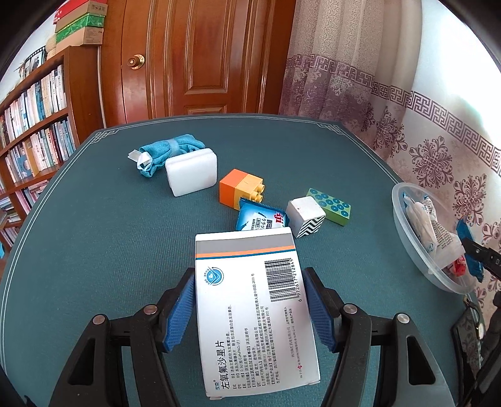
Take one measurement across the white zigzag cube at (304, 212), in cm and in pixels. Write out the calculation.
Real size ≈ 4.1 cm
Edges: (299, 197), (311, 233)
Size in the image = sqrt((311 - 299)^2 + (233 - 197)^2) = 38 px
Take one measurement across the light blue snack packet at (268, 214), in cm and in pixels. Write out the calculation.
Real size ≈ 4.9 cm
Edges: (238, 214), (286, 214)
Size in the image = 286 - 238 = 48 px
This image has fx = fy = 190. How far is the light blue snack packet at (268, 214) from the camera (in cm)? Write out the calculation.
Depth = focal length * real size / size in the image = 190 * 4.9 / 48 = 19.4 cm
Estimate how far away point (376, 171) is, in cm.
34.3
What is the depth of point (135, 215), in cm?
19.9
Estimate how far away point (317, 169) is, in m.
0.307
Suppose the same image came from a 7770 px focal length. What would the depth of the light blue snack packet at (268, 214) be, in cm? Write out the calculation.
Depth = focal length * real size / size in the image = 7770 * 4.9 / 48 = 793.2 cm
